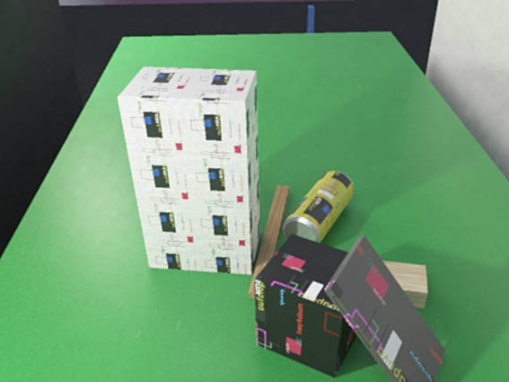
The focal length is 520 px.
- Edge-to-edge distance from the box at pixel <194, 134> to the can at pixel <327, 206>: 3.4 cm
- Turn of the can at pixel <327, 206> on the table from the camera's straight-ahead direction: 30°
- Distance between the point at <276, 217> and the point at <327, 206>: 8.3 cm
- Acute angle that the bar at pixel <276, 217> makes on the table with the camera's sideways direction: 80°
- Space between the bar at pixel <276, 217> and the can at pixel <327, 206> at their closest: 1.2 cm
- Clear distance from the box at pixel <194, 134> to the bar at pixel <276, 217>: 0.5 cm
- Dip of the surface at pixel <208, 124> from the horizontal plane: 90°
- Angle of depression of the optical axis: 33°
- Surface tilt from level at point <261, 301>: 90°
